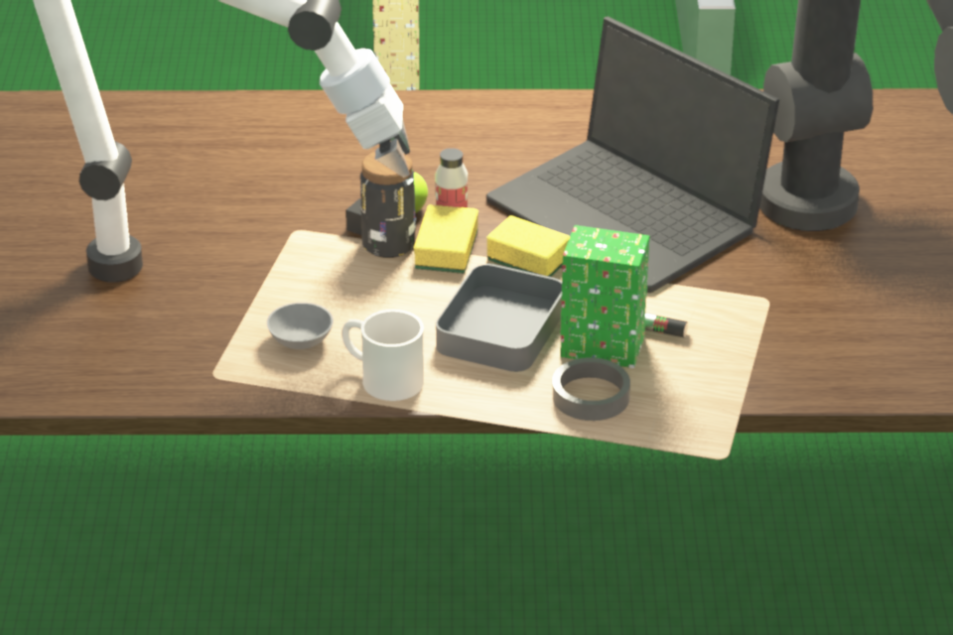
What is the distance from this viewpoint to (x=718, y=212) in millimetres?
3230

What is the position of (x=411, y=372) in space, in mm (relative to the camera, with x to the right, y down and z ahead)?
(-77, 66, 2907)

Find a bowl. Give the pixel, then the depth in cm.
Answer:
(300, 324), 303.7 cm

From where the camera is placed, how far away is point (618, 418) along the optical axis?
2896mm

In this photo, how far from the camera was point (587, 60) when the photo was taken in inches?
189.51

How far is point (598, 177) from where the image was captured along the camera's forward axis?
10.829 ft

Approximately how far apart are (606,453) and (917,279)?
2.694 ft

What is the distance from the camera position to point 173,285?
122.69 inches

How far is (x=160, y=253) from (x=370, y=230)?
10.95 inches

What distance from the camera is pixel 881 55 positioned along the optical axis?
483.2 centimetres

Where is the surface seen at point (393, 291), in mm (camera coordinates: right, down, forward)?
(-105, -33, 3106)

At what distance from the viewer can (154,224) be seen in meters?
3.229

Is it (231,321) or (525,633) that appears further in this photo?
(525,633)

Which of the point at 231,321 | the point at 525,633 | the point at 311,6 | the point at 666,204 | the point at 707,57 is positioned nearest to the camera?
the point at 311,6

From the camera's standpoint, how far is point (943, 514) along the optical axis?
370.2cm

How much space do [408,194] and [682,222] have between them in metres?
0.371

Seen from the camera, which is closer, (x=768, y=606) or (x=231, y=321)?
(x=231, y=321)

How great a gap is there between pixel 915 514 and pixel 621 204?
79.6cm
